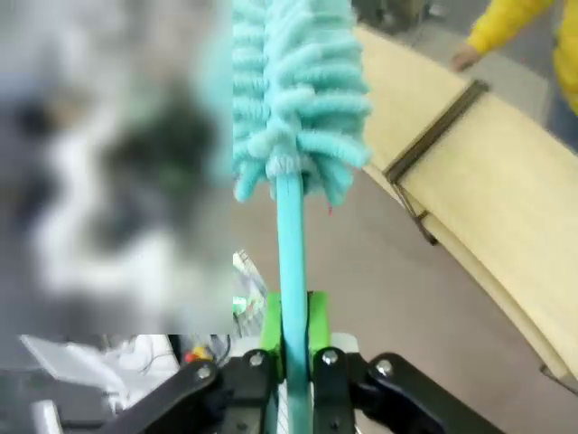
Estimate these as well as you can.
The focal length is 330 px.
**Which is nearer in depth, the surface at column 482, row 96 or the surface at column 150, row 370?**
surface at column 482, row 96

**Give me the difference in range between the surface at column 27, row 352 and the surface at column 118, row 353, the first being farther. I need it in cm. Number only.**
108.7

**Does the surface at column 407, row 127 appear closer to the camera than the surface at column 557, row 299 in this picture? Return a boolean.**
False

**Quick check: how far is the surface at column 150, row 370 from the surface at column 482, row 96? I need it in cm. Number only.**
131.6

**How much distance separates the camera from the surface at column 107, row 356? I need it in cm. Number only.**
109.8

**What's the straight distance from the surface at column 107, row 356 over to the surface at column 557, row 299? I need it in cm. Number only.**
140.4

